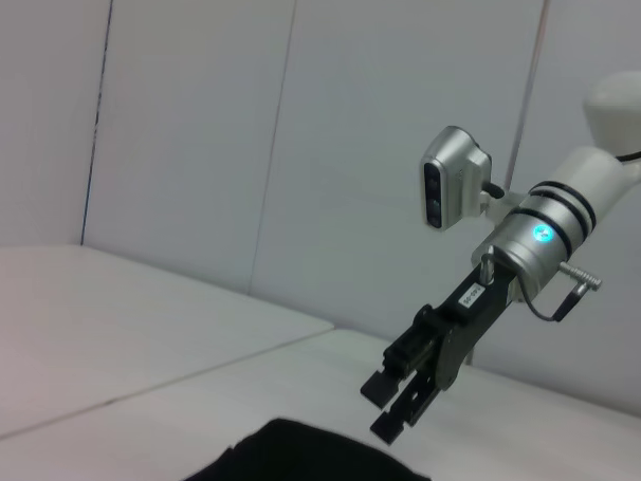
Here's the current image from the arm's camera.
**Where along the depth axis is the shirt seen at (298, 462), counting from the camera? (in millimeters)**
It's about 501 millimeters away.

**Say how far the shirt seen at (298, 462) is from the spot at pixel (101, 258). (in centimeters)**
Roughly 73.9 centimeters in a straight line.

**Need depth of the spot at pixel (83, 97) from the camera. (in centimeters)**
Looks like 113.6 centimeters.

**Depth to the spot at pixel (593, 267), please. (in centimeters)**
Somewhere near 81.5 centimeters.

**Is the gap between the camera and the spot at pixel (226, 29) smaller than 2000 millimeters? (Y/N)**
Y.

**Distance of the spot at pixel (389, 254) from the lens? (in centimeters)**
Roughly 93.9 centimeters from the viewpoint.

